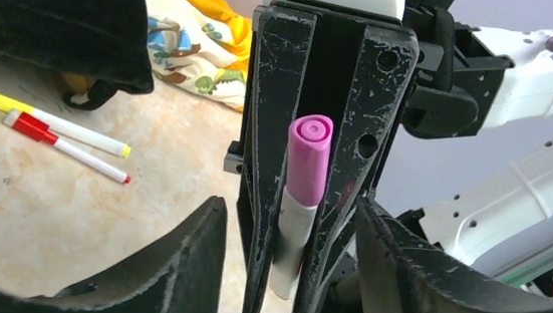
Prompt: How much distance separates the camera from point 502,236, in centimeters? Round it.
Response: About 42 cm.

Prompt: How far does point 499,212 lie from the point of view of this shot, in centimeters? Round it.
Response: Somewhere near 41 cm.

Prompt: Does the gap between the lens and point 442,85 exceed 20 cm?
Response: Yes

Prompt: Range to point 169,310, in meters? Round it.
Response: Its depth is about 0.07 m.

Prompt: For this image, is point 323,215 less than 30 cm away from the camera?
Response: Yes

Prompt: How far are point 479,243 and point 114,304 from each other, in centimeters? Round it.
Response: The distance is about 43 cm.

